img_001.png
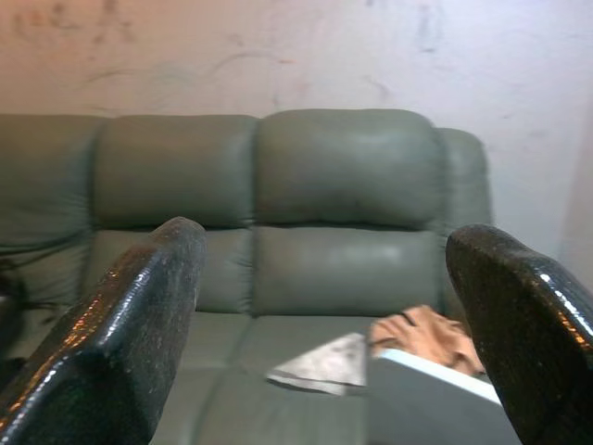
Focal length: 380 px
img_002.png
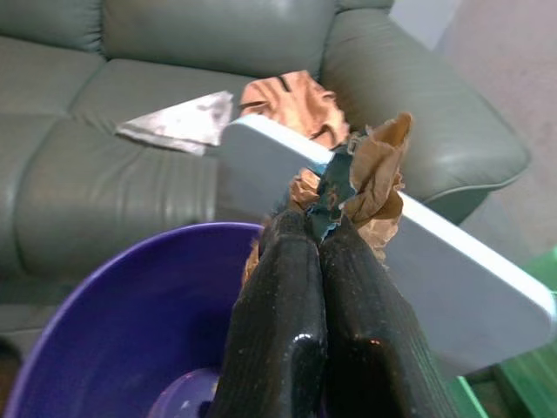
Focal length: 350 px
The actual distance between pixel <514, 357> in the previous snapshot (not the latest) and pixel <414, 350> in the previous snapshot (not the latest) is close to 0.79m.
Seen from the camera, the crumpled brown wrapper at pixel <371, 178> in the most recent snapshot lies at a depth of 0.09m.
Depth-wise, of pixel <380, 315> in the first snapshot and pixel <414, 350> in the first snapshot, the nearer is pixel <414, 350> in the first snapshot.
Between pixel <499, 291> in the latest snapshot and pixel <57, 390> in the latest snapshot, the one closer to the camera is pixel <57, 390> in the latest snapshot.
